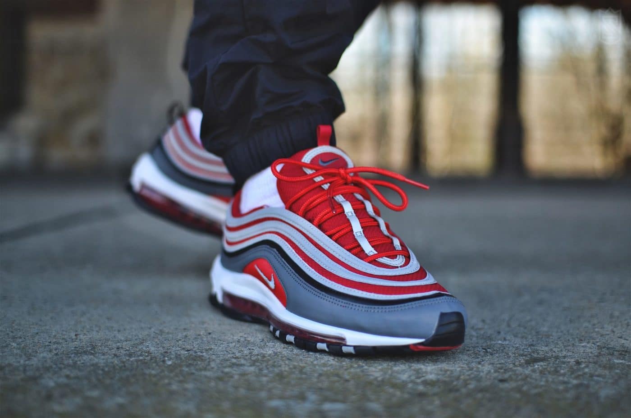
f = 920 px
The camera's distance to the elastic ankle cuff comes out to 0.887 metres.
From where the picture was taken, the white midsole @ column 285, row 316 is about 0.805 metres away.
The black outsole @ column 435, row 343 sits 0.738 metres from the camera.
Going straight from the red shoelace @ column 345, row 187 to the black outsole @ column 435, row 343 covers 0.177 metres.
